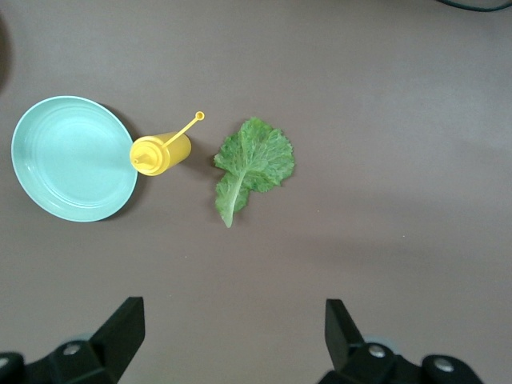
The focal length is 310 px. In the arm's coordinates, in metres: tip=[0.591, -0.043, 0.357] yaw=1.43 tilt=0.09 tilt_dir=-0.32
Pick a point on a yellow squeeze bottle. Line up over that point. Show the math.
Yellow squeeze bottle: at (154, 154)
Going straight down, the gripper lands at: (252, 187)
Offset right in the picture ≈ -0.107 m
Offset up in the picture ≈ 0.067 m
Picture right, in the arm's axes = (cos(yaw), sin(yaw)) = (cos(1.43), sin(1.43)) = (0.140, 0.990)
Picture up, in the arm's axes = (-sin(yaw), cos(yaw)) = (-0.990, 0.140)
Move = offset right · picture right + offset up · picture up = -0.107 · (0.140, 0.990) + 0.067 · (-0.990, 0.140) = (-0.081, -0.097) m
Target = tip + move = (0.591, -0.043) + (-0.081, -0.097) = (0.510, -0.140) m
Length of the move = √((-0.081)² + (-0.097)²) = 0.126 m
Lined up to begin with (within 0.02 m)? 0.126 ≥ 0.02, so no
